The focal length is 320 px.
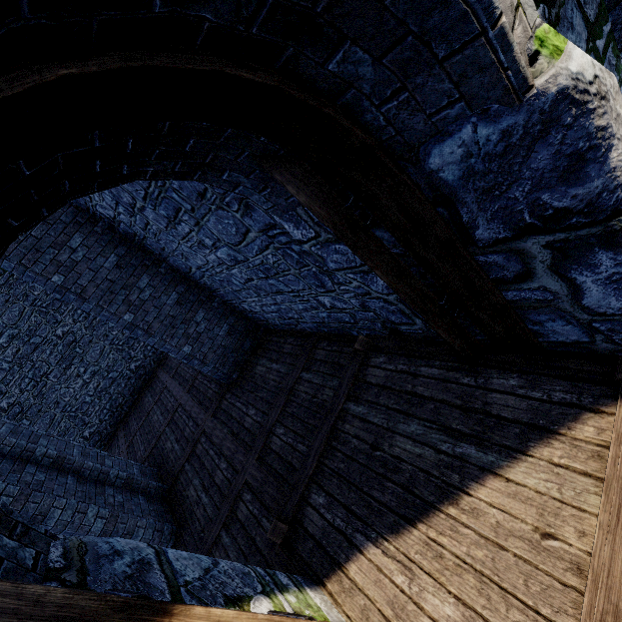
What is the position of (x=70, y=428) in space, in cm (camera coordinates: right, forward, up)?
(-1117, 1497, -547)

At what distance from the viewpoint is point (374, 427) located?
146 inches

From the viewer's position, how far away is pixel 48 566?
5.90 ft

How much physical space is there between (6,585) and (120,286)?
678 cm

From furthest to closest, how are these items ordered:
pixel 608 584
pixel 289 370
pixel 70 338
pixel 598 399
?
1. pixel 70 338
2. pixel 289 370
3. pixel 598 399
4. pixel 608 584

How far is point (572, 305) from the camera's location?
2.14m

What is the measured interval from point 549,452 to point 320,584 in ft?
8.08

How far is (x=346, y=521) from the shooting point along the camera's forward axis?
330cm

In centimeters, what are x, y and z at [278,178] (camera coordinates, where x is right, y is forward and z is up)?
(-22, 211, 88)

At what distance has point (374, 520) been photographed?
3.09 meters

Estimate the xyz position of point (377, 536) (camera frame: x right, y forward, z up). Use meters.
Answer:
(0.62, 2.99, -2.11)

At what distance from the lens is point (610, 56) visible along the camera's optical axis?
2027mm

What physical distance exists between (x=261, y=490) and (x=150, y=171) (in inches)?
198

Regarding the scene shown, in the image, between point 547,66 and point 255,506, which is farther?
point 255,506

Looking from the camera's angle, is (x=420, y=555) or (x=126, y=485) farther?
(x=126, y=485)

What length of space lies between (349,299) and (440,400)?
5.80 ft

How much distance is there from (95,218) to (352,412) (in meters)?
6.83

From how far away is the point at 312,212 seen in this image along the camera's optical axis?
7.19 feet

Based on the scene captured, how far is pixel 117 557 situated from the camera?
214cm

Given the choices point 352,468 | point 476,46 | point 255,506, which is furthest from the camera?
point 255,506

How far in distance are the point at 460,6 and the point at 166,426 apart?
12.0 m

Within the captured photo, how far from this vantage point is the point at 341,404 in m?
4.27
